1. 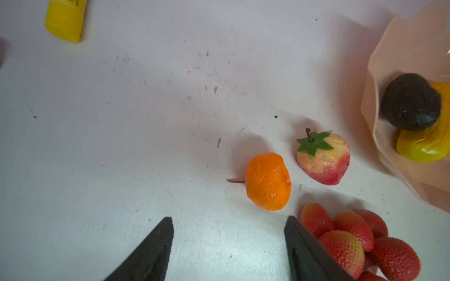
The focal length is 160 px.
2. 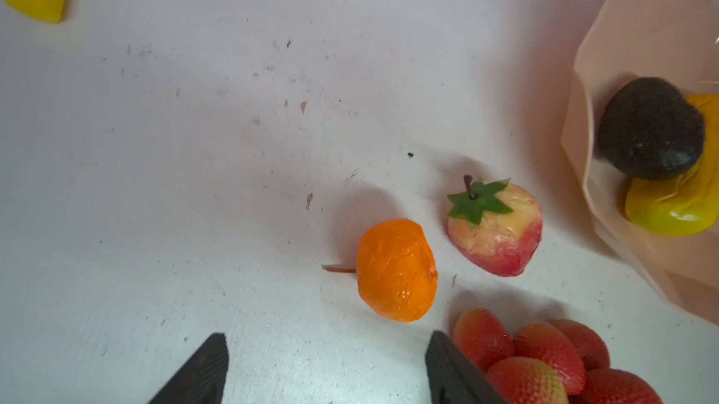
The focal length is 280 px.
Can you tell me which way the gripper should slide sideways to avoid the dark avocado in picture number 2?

left

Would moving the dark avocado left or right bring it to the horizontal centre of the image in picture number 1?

left

